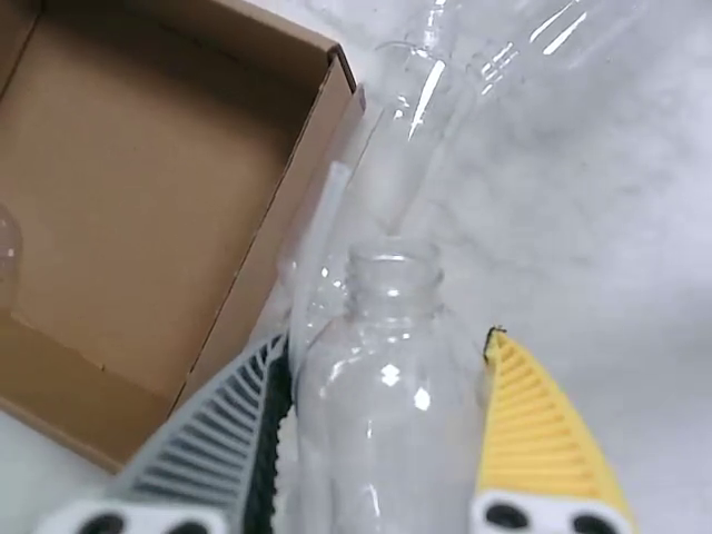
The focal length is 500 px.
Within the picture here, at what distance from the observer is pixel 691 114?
18.6 centimetres

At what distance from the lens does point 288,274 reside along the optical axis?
0.198 metres

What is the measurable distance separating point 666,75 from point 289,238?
0.153 meters

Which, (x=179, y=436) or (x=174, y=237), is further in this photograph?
(x=174, y=237)

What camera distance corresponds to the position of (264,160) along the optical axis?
0.677 feet

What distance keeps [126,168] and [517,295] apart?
6.57 inches

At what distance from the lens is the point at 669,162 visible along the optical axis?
18.7 centimetres

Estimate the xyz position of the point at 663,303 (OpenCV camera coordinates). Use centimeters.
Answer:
(11.7, 1.5, 18.6)

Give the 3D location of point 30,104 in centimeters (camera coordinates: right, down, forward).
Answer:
(-13.4, -6.7, 21.7)

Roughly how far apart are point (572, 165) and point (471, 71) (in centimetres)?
5.3

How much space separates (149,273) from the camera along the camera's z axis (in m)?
0.212

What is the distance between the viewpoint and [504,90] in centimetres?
19.5

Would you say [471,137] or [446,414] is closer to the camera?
[446,414]

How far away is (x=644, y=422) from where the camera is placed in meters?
0.187

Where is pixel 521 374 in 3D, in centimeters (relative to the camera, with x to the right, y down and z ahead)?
(3.6, 2.3, 10.3)

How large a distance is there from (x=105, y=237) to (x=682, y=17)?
24.1 cm

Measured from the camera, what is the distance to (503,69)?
19.5cm

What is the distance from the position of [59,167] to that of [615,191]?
22.4 centimetres

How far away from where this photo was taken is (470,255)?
0.194m

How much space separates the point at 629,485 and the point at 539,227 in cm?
10.2
